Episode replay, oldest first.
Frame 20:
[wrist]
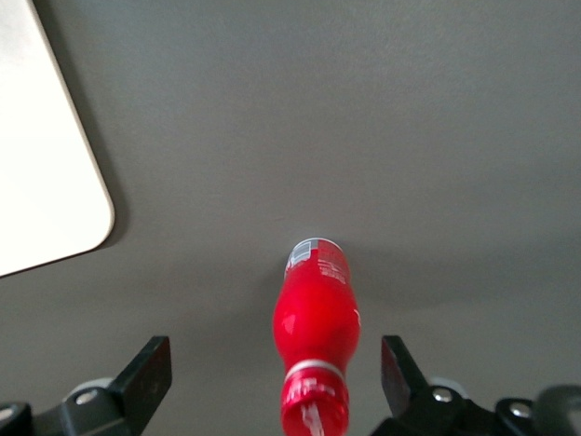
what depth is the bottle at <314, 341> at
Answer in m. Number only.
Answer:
0.165
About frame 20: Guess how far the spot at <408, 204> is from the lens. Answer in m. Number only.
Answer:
0.293
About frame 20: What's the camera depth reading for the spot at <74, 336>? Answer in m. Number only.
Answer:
0.326
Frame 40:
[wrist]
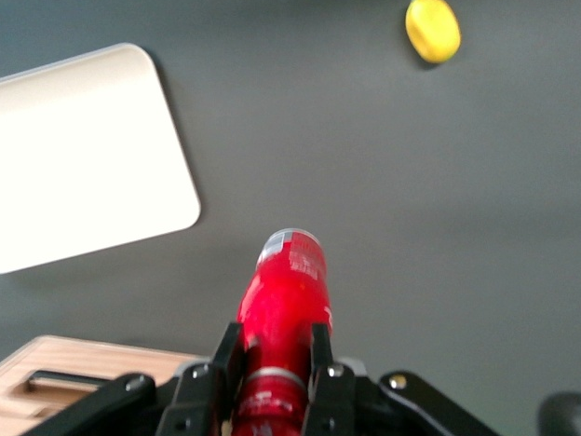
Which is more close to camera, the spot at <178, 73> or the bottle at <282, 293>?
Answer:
bottle at <282, 293>
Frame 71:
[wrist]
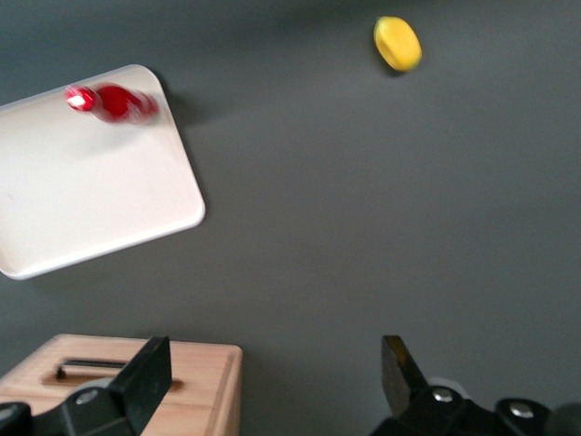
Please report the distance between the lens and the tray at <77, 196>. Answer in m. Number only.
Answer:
0.596
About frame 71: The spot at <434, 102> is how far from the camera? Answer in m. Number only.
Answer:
0.582
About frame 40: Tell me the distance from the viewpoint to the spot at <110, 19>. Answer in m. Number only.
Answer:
0.484
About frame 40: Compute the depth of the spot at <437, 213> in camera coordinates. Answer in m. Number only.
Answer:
0.527
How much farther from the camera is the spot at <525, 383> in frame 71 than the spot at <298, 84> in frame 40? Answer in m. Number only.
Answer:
0.194
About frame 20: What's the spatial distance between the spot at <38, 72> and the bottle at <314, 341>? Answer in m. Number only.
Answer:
0.295
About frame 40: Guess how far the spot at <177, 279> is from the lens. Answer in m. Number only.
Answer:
0.564
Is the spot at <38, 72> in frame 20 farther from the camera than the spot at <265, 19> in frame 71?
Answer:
No
